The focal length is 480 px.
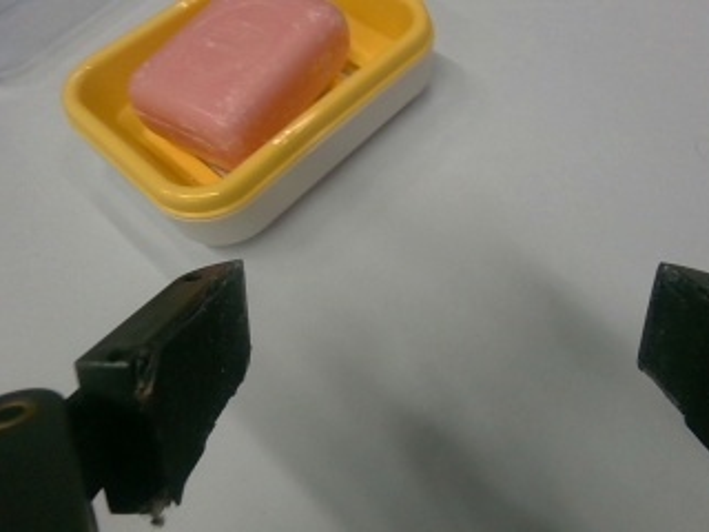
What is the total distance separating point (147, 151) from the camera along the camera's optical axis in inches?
7.63

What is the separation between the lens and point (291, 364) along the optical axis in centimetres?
16.8

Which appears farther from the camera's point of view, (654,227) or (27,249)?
(27,249)

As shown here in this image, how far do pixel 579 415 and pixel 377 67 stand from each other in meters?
0.139

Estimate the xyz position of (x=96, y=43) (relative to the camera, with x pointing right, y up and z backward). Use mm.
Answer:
(-128, 111, -251)

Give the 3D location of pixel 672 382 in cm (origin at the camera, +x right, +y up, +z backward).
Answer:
(5.7, -2.1, -8.1)

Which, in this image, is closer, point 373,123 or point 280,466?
point 280,466

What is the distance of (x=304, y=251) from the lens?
0.611 feet

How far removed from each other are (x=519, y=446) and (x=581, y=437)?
0.066ft

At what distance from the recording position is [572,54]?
0.720ft

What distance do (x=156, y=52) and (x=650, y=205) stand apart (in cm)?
19.8

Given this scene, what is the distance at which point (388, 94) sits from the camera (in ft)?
0.602

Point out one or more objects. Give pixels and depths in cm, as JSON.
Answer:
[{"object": "soap", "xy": [242, 72], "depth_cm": 17.3}]

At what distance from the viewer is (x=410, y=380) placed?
0.161 m

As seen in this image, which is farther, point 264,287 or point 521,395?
point 264,287

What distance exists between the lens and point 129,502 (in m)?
0.069

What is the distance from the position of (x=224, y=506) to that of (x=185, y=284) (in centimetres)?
9.6

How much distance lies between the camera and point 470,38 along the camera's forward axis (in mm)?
230
